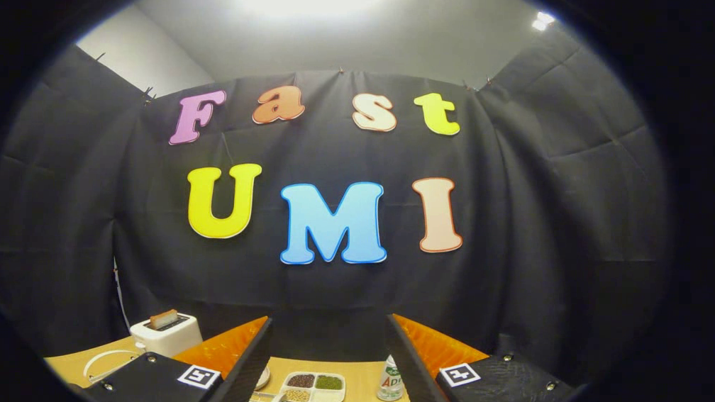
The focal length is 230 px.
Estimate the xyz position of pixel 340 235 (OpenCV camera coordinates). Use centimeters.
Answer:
(-5.2, 12.6, 73.2)

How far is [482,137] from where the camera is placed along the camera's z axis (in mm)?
864

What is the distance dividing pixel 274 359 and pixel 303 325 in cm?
17.0

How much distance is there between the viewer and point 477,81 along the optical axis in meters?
1.005

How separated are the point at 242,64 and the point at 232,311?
1.730 meters

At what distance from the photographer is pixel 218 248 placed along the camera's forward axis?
2.212ft

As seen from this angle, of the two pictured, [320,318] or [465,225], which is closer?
[320,318]

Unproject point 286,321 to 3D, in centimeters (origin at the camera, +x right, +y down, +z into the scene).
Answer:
(-22.9, 45.2, 64.1)

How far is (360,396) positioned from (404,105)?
1.137 meters

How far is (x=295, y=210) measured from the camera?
73.7 centimetres

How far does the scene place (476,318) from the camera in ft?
2.267

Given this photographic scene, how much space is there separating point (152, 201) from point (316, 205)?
69.4 centimetres

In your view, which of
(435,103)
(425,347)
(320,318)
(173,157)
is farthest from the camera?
(435,103)

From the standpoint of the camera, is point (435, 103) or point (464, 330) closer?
point (464, 330)

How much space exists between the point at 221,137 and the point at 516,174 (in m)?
1.159

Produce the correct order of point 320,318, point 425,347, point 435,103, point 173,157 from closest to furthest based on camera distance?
1. point 425,347
2. point 320,318
3. point 173,157
4. point 435,103

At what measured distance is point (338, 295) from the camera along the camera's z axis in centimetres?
68.4

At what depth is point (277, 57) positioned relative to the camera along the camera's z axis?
3.763ft

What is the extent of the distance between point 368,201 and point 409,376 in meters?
0.694

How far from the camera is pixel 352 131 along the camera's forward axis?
83.0cm

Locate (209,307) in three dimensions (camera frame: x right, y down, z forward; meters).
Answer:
(-0.519, 0.419, 0.615)

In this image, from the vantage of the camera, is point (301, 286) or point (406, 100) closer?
point (301, 286)

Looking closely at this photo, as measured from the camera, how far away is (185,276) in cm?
62.7
